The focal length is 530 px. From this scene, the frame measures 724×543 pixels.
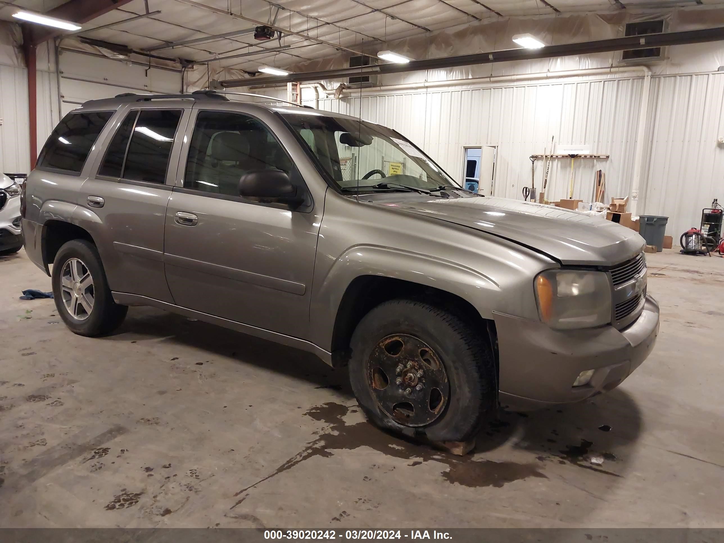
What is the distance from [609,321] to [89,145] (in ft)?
11.2

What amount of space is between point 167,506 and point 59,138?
306 cm

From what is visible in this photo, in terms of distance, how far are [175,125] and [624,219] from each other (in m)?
9.47

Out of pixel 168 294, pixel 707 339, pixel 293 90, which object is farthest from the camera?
pixel 293 90

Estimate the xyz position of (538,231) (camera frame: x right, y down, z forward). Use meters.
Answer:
(0.78, -0.18, 2.34)

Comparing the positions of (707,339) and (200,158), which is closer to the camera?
(200,158)

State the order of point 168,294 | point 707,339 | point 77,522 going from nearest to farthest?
point 77,522
point 168,294
point 707,339

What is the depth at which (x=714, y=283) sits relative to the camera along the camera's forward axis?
7.10 m

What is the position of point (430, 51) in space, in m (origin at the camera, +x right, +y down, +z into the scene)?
(1.74, -5.59, 13.51)

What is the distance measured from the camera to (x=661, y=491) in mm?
2188

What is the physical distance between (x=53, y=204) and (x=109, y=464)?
7.33 ft

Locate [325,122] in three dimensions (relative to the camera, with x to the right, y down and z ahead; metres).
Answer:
(-0.22, -0.89, 3.18)

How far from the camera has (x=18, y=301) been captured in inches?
192

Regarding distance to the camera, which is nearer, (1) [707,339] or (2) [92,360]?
(2) [92,360]

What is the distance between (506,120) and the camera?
12.8m

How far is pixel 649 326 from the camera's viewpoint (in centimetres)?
246

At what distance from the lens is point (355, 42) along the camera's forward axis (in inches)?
556

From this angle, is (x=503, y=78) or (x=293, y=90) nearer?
(x=503, y=78)

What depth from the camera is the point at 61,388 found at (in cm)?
300

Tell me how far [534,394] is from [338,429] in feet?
3.21

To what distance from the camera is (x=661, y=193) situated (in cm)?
1131

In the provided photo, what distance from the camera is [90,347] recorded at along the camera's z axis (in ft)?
12.1

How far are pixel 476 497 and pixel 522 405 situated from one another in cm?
41
